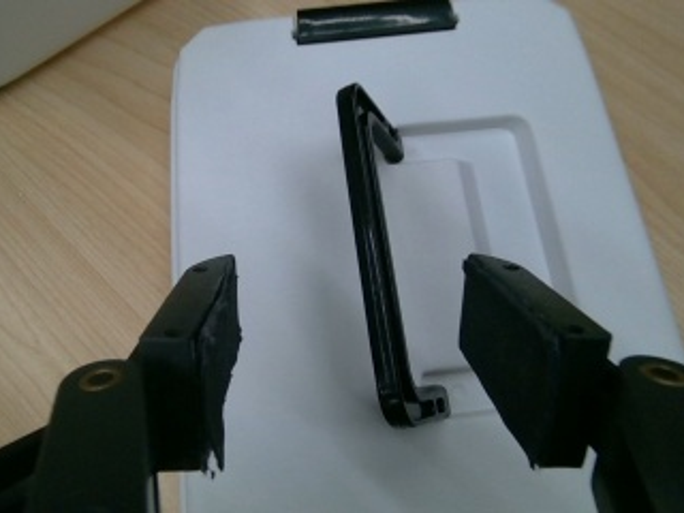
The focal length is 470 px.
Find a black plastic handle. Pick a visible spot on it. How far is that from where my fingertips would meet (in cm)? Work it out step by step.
Where the fingertips would meet: pixel (348, 283), depth ≈ 11.2 cm
Black plastic handle: pixel (413, 405), depth ≈ 12.4 cm
Forward = object depth - fingertip depth = 12.4 - 11.2 = 1.2 cm
Right of the fingertips ≈ 1.8 cm
Down from the fingertips ≈ 3.3 cm
Distance = √(forward² + right² + down²) = √(1.2² + 1.8² + 3.3²) = 3.9 cm
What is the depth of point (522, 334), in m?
0.077
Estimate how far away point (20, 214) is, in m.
0.206
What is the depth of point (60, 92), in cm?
22.4
